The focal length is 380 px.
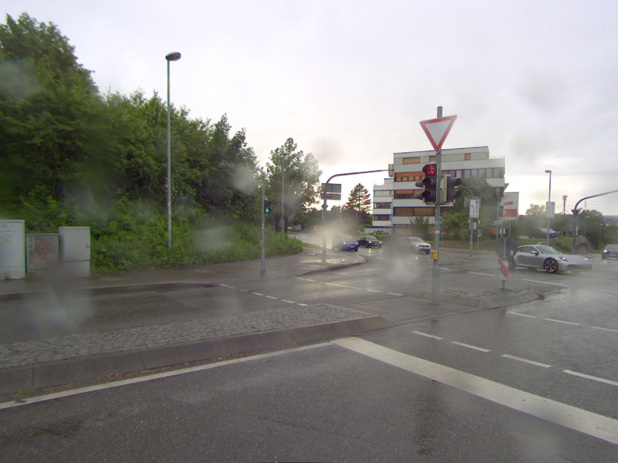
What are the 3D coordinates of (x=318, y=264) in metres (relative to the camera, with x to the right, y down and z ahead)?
(0.37, 1.32, 16.02)

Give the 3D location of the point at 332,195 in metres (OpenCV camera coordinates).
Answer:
(1.81, -2.74, 29.87)

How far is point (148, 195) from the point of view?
18568 mm

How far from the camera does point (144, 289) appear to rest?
9589 mm

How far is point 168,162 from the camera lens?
1802 cm

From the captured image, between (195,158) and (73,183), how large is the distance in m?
7.22

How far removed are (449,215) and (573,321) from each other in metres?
54.9

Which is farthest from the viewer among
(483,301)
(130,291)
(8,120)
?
(8,120)

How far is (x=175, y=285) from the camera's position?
417 inches

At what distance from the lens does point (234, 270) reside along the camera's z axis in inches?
551

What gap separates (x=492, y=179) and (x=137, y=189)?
6333cm

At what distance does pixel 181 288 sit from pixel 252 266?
18.2ft

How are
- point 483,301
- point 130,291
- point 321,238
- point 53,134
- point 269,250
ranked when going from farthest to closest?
1. point 321,238
2. point 269,250
3. point 53,134
4. point 130,291
5. point 483,301

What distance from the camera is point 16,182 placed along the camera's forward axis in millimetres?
12986

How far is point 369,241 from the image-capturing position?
44.6 m

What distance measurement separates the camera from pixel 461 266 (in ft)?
35.4

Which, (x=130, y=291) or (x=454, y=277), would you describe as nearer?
(x=130, y=291)

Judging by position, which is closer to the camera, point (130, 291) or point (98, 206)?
point (130, 291)

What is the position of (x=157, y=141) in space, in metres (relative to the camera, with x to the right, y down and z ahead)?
(-7.26, -4.13, 17.96)

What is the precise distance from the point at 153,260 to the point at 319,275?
6198 mm

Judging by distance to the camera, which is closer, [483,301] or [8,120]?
[483,301]

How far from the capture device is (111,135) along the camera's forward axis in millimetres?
15942

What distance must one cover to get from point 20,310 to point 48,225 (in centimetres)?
320
